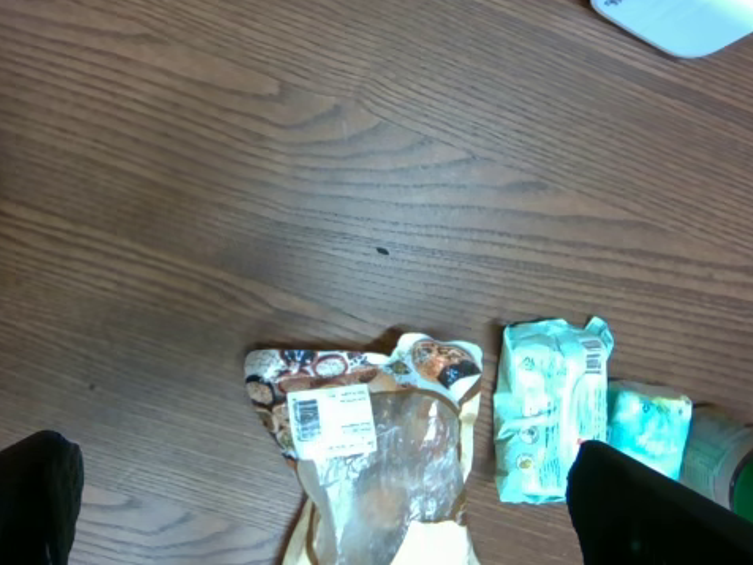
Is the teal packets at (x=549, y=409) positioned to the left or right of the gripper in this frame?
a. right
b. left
a.

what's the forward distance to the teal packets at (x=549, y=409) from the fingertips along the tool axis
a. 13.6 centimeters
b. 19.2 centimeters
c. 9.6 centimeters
b.

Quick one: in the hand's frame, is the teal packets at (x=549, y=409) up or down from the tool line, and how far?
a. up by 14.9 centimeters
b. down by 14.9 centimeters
b.

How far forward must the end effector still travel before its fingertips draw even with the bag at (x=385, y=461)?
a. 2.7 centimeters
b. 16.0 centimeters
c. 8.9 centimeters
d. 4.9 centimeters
b.

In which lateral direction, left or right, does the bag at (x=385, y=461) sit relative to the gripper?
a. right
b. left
a.

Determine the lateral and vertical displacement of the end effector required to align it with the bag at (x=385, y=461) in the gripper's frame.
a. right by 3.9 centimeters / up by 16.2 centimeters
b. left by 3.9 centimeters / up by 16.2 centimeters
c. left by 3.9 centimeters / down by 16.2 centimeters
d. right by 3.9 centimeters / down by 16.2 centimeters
d.

